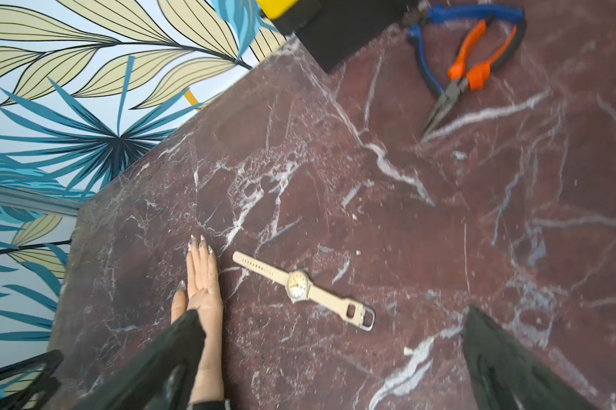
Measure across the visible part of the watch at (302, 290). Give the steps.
Actual size ~ 3.2 cm
Edge pixels: (296, 302), (309, 277)
Size in pixels = sqrt((309 - 296)**2 + (302 - 277)**2) = 28 px
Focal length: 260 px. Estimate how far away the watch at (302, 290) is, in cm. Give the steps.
Distance from the camera = focal length * actual size / size in pixels = 260 * 3.2 / 28 = 29.7 cm
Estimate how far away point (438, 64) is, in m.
0.341
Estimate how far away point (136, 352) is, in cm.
43.2
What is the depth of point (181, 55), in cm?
52.6
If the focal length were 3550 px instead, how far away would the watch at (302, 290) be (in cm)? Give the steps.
Distance from the camera = focal length * actual size / size in pixels = 3550 * 3.2 / 28 = 405.7 cm
